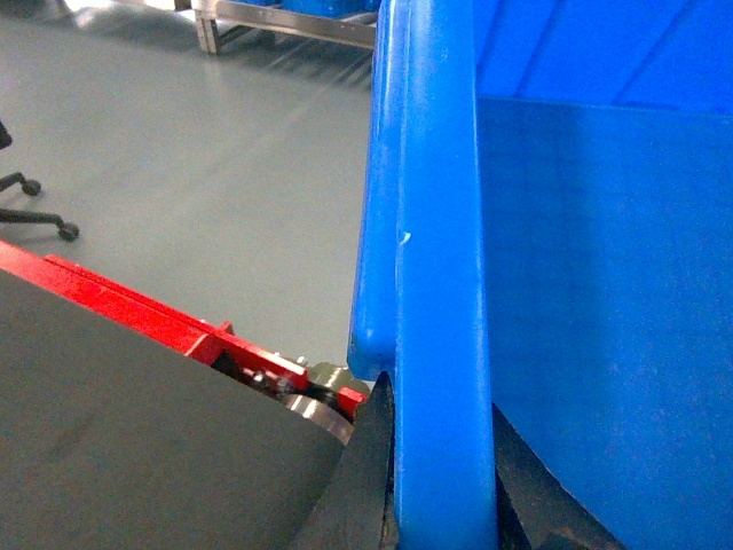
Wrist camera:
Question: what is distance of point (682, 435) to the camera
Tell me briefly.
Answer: The z-distance from the camera to point (682, 435) is 23.2 cm.

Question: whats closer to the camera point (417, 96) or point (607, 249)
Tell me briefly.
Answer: Depth-wise, of point (417, 96) and point (607, 249), the nearer is point (417, 96).

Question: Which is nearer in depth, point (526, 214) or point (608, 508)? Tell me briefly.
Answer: The nearer to the camera, of point (526, 214) and point (608, 508), is point (608, 508).

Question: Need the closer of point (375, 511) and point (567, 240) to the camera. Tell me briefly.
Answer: Looking at point (375, 511) and point (567, 240), the camera sits closer to point (375, 511).

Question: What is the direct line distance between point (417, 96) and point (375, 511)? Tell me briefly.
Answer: Going straight from point (417, 96) to point (375, 511) covers 7.5 cm.

